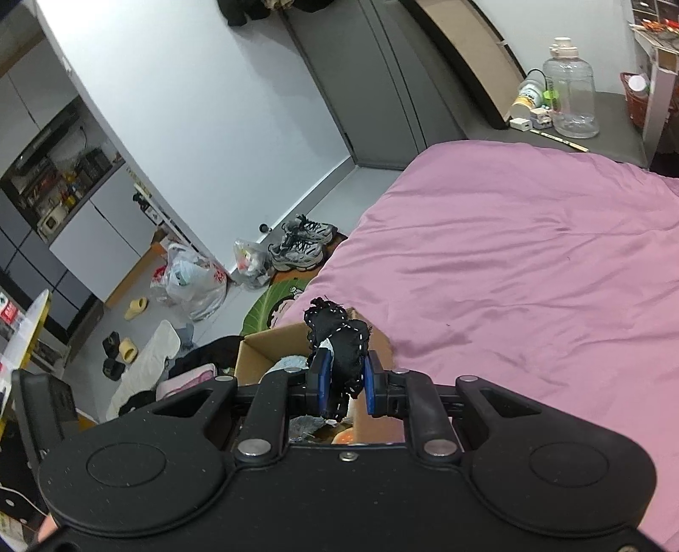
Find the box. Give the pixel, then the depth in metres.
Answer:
[259,348], 0.374 metres

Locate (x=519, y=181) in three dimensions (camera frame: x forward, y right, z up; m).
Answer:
(0.449, 0.280, 0.165)

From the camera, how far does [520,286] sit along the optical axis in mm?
349

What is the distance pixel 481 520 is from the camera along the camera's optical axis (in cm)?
3.6

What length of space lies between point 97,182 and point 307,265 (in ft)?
6.286

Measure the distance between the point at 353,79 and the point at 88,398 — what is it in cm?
236.2

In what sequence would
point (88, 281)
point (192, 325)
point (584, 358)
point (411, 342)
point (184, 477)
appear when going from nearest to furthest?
point (184, 477), point (584, 358), point (411, 342), point (192, 325), point (88, 281)

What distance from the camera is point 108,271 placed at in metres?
1.883

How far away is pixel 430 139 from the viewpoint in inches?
49.26

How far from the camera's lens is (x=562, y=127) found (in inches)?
20.39

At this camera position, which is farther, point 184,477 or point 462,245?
point 462,245

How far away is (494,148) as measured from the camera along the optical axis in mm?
522

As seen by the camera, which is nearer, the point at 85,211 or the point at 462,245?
the point at 462,245

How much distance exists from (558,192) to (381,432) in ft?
1.401

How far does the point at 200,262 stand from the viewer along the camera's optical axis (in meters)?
1.288

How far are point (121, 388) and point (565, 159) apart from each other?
194.4 cm

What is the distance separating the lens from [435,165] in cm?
56.7

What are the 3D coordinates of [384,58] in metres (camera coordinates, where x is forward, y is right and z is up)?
(1.038, 0.144, 0.893)
